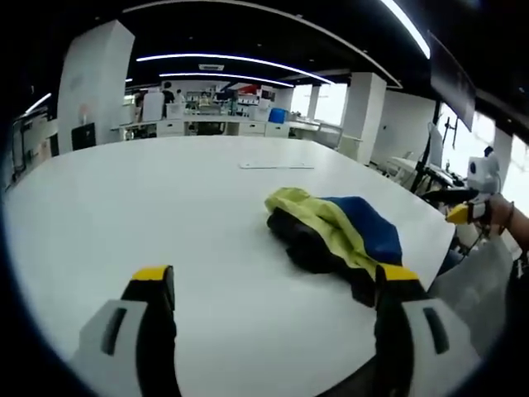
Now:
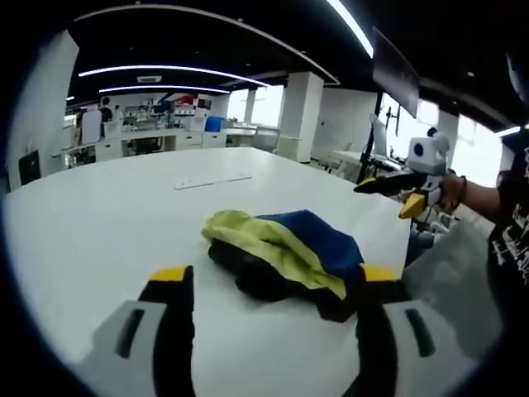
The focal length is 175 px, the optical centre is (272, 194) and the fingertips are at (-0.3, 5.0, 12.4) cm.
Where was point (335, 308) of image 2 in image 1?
[368, 289]
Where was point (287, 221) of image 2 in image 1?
[341, 203]
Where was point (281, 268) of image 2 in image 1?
[329, 243]
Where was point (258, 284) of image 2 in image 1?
[306, 255]
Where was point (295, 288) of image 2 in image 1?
[337, 265]
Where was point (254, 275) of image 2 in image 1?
[304, 246]
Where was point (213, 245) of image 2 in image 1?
[273, 214]
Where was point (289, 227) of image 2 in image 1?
[343, 208]
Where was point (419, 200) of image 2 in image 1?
[463, 209]
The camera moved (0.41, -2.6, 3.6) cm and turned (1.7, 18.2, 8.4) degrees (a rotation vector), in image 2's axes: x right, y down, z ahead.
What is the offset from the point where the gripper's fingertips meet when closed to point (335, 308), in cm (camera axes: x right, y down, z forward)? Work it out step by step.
In image 1: (368, 289)
Lens distortion: too large to triangulate
Estimated depth ~ 18.7 cm
Right of the camera ~ 8.4 cm
Down from the camera ~ 15.3 cm
Offset = (right, down, depth) - fingertips = (8.4, 15.3, 18.7) - (-0.3, 5.0, 12.4) = (8.7, 10.3, 6.3) cm
Between the fingers? no
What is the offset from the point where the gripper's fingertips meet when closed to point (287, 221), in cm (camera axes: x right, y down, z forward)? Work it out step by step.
In image 1: (341, 203)
Lens distortion: small
Without the rotation = (341, 203) rotated by (-1.7, -18.2, -8.4) degrees = (283, 202)
Shift in y = 202 - 221 = -19 px
Pixels from centre = 202 - 194 = 8 px
Depth = (focal length * move down - pixels from centre * move ahead) / shift = (175 * (-2.6) - 8 * 3.6) / (-19) = (-455 - 28.8) / (-19) = -483.8 / (-19) = 25.5 cm
Right of the camera = (x - centre x) * depth / focal length = (287 - 272) * 25.5 / 175 = 2.2 cm
Down from the camera = (y - centre y) * depth / focal length = (221 - 194) * 25.5 / 175 = 3.9 cm
Offset = (right, down, depth) - fingertips = (2.2, 3.9, 25.5) - (-0.3, 5.0, 12.4) = (2.5, -1.1, 13.1) cm
Between the fingers? no
